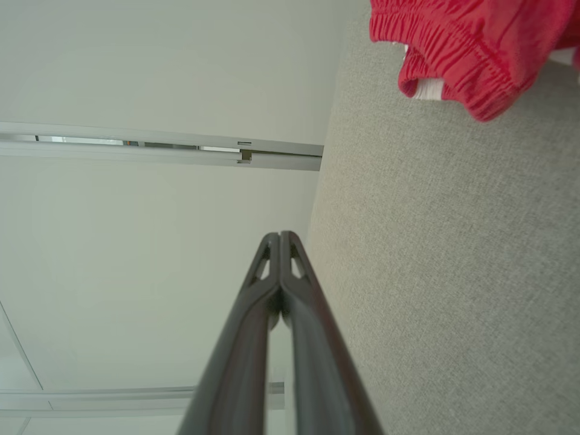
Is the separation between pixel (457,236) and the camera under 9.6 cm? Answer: No.
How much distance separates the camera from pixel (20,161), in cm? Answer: 67.6 cm.
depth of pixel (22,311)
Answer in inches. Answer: 34.9 in.
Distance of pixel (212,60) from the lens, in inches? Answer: 25.7 in.
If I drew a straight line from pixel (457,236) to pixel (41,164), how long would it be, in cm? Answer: 88.1 cm.
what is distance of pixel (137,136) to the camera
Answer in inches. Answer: 27.7 in.
